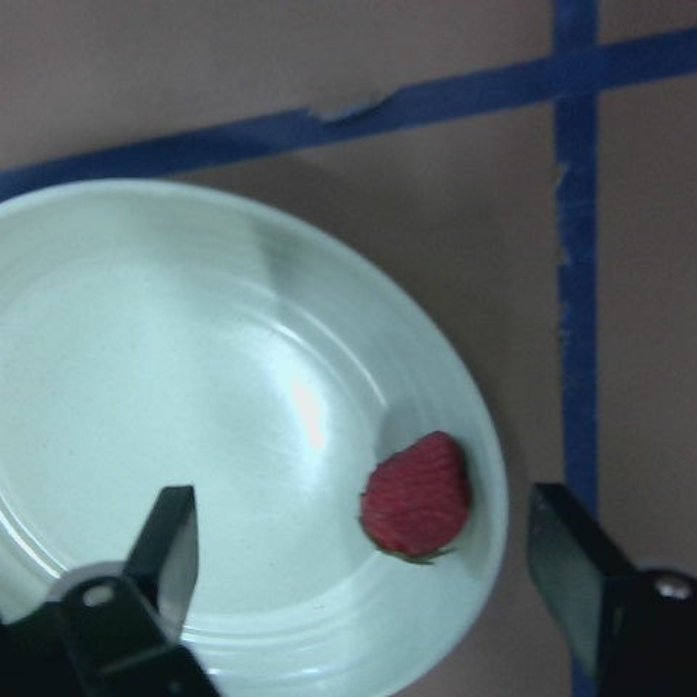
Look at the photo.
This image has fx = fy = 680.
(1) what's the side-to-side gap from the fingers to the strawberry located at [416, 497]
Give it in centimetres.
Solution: 1.7 centimetres right
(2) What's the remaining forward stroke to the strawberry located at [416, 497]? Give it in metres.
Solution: 0.032 metres
